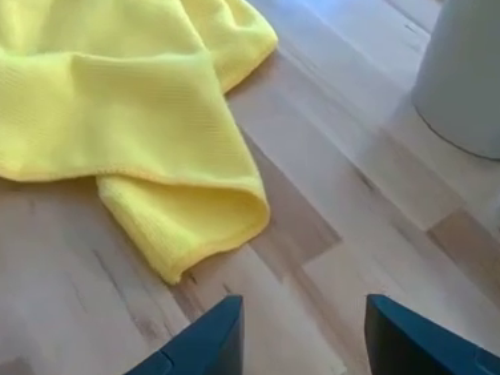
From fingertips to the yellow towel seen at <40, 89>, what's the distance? About 0.173 m
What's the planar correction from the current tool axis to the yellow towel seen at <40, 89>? 0.117 m left, 0.051 m up
